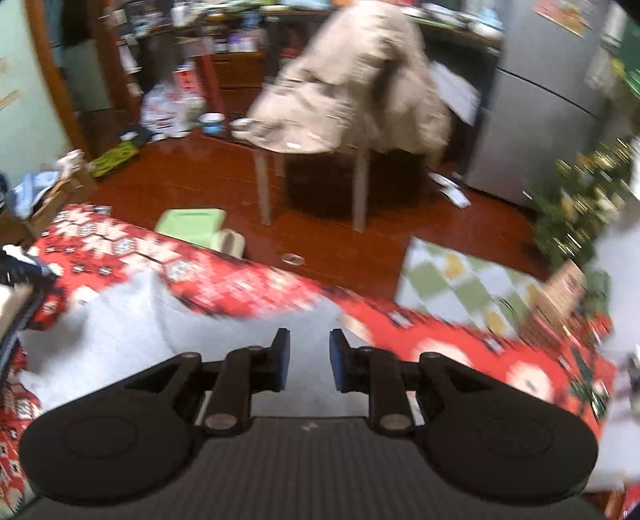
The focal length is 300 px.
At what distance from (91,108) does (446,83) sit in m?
3.414

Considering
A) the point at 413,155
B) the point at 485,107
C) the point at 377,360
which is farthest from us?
the point at 413,155

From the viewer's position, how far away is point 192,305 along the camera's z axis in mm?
355

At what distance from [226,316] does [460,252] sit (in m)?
0.976

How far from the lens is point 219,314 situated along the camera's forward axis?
34.7 centimetres

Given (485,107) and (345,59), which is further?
(485,107)

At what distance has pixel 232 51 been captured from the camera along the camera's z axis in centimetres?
131.4

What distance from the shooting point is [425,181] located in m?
1.300

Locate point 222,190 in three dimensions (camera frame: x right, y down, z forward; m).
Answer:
(-0.411, -0.351, 1.326)

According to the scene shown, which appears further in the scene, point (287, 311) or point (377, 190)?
point (377, 190)

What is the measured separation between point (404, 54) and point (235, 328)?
2.351 feet

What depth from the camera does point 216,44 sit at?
1307mm

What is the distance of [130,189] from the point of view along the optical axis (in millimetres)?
1396

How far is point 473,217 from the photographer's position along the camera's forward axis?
3.786 ft

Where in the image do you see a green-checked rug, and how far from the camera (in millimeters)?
(460, 280), 957 millimeters

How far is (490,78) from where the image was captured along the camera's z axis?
837mm

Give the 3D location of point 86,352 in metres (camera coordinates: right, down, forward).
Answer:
(-0.304, 0.120, 0.308)

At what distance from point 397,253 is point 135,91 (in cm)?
203.7
